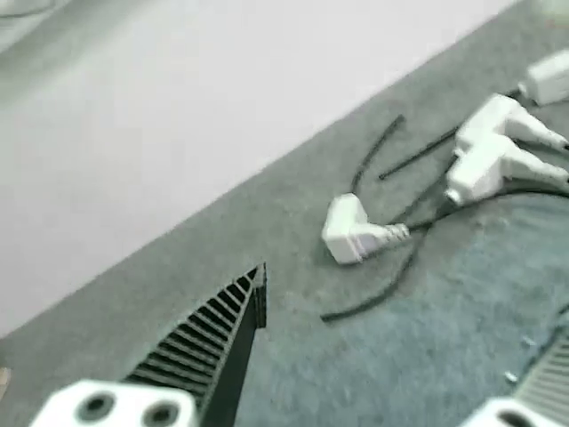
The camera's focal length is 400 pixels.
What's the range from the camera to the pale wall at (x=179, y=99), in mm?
about 418 millimeters

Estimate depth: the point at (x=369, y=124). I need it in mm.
about 424 millimeters

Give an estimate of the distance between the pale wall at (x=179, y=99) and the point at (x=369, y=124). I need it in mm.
about 201 millimeters

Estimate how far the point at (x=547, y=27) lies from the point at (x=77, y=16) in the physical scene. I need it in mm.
about 437 millimeters

